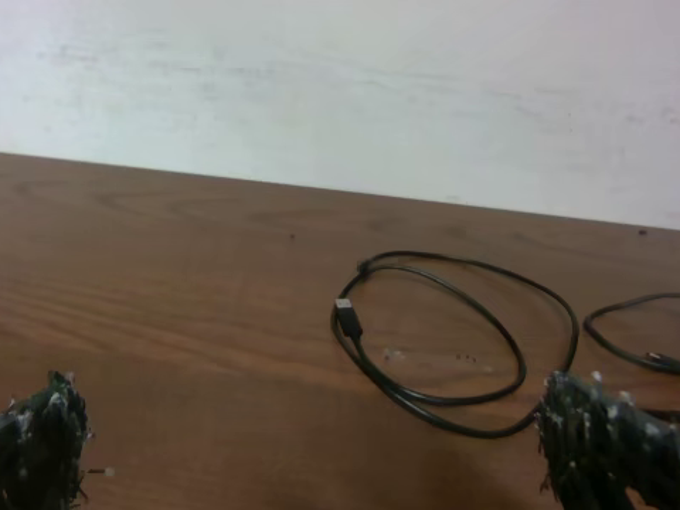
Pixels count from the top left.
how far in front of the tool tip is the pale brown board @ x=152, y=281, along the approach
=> about 29.3 centimeters
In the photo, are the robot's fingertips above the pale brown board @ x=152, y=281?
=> no
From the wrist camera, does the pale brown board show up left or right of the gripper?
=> left
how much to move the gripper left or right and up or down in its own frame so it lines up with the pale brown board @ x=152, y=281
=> 13.8 centimeters to the left and 12.4 centimeters down
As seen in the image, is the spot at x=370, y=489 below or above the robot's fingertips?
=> below
